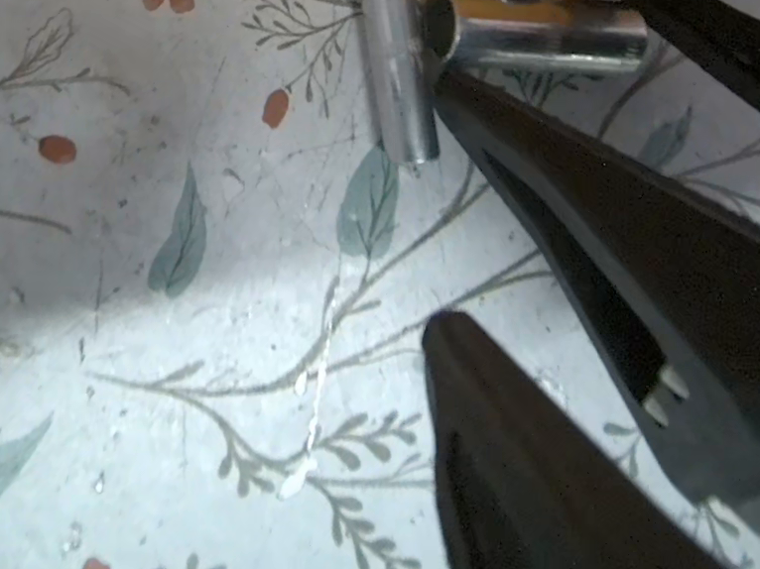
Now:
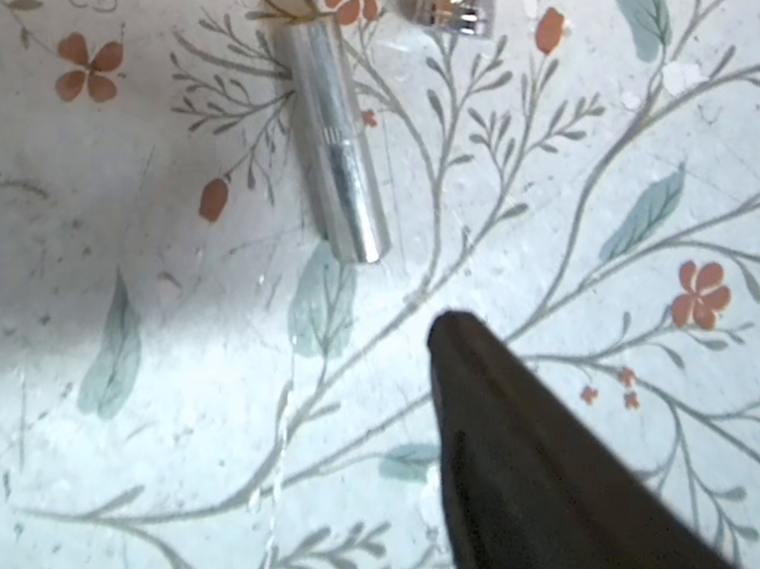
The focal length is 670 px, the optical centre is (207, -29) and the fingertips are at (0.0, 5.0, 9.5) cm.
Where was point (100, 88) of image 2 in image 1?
[180, 1]
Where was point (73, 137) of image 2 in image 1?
[155, 42]
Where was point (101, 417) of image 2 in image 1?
[168, 296]
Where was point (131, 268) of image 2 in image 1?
[200, 163]
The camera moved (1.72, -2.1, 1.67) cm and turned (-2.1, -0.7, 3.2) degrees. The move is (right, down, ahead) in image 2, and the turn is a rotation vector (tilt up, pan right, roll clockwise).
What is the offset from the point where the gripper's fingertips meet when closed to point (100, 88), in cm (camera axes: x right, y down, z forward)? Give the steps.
In image 1: (180, 1)
Lens distortion: small
With the camera's turn undone = (180, 1) rotated by (2.1, 0.7, -3.2) degrees = (189, -22)
Shift in y = -22 - 88 = -110 px
Pixels from centre = -22 - (-29) = 7 px
Depth = (focal length * move down - pixels from centre * move ahead) / shift = (670 * (-2.1) - 7 * 1.67) / (-110) = (-1407 - 11.69) / (-110) = -1418.69 / (-110) = 12.9 cm
Right of the camera ≈ -2.1 cm
Down from the camera ≈ 2.1 cm
Offset = (right, down, depth) - fingertips = (-2.1, 2.1, 12.9) - (0.0, 5.0, 9.5) = (-2.1, -2.9, 3.4) cm
If I closed now, would that point be between the fingertips? no
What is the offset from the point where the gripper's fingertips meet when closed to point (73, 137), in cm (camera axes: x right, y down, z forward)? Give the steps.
In image 1: (155, 42)
Lens distortion: small
With the camera's turn undone = (155, 42) rotated by (2.1, 0.7, -3.2) degrees = (167, 20)
Shift in y = 20 - 137 = -117 px
Pixels from centre = 20 - (-29) = 49 px
Depth = (focal length * move down - pixels from centre * move ahead) / shift = (670 * (-2.1) - 49 * 1.67) / (-117) = (-1407 - 81.83) / (-117) = -1488.83 / (-117) = 12.7 cm
Right of the camera ≈ -2.5 cm
Down from the camera ≈ 3.0 cm
Offset = (right, down, depth) - fingertips = (-2.5, 3.0, 12.7) - (0.0, 5.0, 9.5) = (-2.5, -2.0, 3.2) cm
If I closed now, would that point be between the fingertips? no
